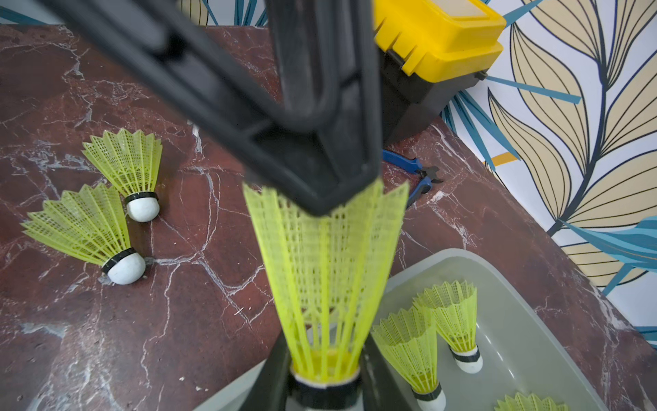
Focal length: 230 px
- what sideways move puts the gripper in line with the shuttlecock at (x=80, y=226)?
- left by 19.5cm
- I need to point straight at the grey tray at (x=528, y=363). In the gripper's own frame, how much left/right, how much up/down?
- right by 21.6cm; down by 16.2cm
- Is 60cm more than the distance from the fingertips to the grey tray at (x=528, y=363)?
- yes
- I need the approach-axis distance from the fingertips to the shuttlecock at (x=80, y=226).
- approx. 9.3cm
